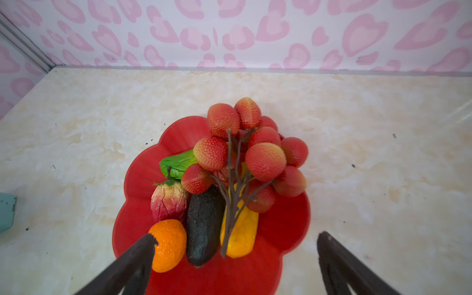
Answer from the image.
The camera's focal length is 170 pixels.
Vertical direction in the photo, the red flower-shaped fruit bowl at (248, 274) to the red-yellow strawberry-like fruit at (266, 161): up.
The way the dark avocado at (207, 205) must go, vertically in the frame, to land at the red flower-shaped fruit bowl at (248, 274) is down.
